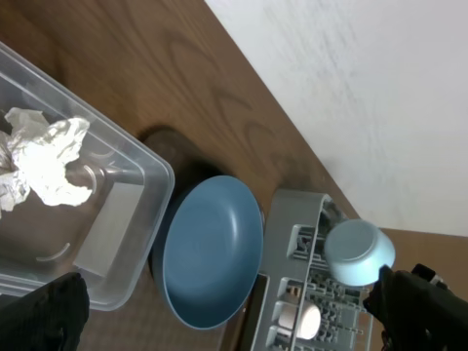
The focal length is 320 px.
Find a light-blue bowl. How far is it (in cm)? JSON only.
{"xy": [207, 252], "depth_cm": 47.3}
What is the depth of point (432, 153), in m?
0.645
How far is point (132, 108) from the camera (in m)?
0.374
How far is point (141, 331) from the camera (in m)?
0.386
